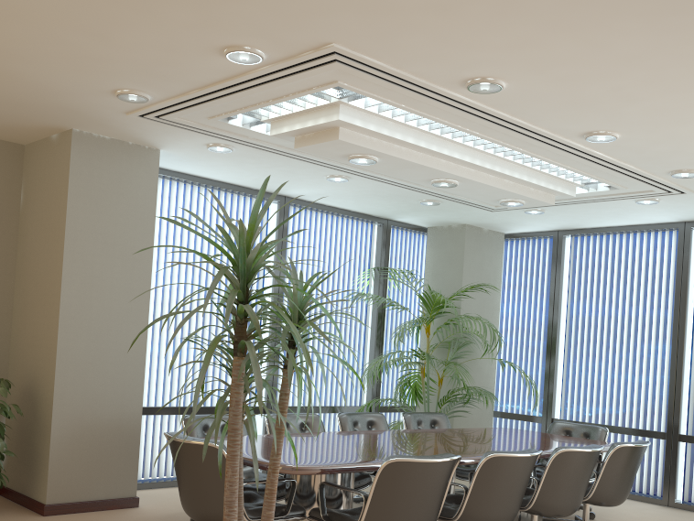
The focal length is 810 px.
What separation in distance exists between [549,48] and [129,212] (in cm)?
382

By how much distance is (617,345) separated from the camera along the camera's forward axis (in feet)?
30.4

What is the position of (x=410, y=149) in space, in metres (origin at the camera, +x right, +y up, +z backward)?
(0.46, 0.80, -6.02)

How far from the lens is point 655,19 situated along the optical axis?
3824 millimetres

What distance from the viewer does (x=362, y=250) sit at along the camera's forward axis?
9.67 metres

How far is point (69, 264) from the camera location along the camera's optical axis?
6.31 m

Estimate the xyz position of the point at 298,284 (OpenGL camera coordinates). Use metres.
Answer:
(-0.17, -0.09, -2.93)

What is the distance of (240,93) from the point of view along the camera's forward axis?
522 centimetres

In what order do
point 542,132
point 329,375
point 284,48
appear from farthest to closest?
point 329,375
point 542,132
point 284,48

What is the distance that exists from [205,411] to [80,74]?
392 cm

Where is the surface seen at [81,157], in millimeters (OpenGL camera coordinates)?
(-2103, 816, -6432)

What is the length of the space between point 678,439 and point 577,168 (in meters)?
3.60

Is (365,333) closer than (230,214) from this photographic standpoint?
No

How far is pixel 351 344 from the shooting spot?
9.49m

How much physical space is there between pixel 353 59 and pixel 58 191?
3.10 metres

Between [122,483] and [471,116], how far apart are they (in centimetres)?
403

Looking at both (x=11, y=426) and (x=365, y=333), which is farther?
(x=365, y=333)

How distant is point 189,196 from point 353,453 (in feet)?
12.0

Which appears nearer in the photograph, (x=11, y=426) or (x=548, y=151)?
(x=548, y=151)

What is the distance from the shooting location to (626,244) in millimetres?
9423

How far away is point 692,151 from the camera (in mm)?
6010

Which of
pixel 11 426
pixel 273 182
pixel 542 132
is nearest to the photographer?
pixel 542 132

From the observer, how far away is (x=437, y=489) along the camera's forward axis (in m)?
4.78
